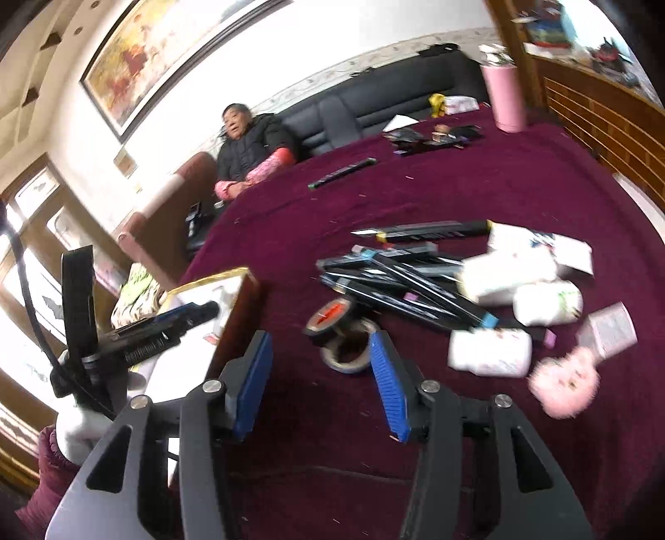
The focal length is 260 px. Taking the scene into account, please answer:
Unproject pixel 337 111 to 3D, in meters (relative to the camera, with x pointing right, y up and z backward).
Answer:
(0.098, 0.889, -1.190)

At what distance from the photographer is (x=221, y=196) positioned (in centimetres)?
123.7

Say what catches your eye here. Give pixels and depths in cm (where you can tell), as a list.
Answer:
- framed painting [166, 54]
- black sofa [395, 89]: 105.8 cm

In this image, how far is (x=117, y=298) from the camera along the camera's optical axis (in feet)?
7.815

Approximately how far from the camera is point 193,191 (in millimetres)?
1488

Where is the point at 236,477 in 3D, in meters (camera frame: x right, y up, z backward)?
(-0.083, -0.203, -0.187)

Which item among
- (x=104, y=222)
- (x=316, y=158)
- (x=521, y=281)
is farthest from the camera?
(x=104, y=222)

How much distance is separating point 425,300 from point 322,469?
0.553 feet

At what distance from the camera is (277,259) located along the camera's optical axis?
404 mm

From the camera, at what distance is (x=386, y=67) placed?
1051mm

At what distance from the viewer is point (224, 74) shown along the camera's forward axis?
1225mm

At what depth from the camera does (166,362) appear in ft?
1.092

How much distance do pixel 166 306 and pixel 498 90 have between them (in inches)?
29.34

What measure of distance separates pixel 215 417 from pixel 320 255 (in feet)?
0.982

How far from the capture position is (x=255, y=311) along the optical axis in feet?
1.126

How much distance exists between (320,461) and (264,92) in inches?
71.20

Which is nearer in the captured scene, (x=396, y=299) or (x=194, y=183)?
(x=396, y=299)

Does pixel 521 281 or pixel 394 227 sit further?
pixel 394 227
